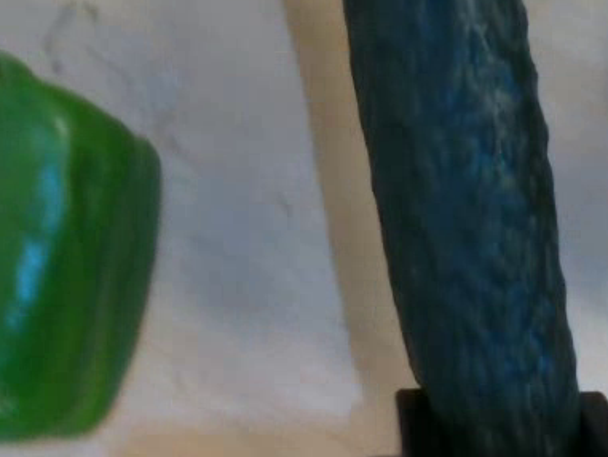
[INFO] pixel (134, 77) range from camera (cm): 28.3
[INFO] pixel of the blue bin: Not in frame
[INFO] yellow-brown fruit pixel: Yellow-brown fruit not visible
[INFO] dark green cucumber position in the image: (461, 202)
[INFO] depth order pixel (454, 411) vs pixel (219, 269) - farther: pixel (219, 269)
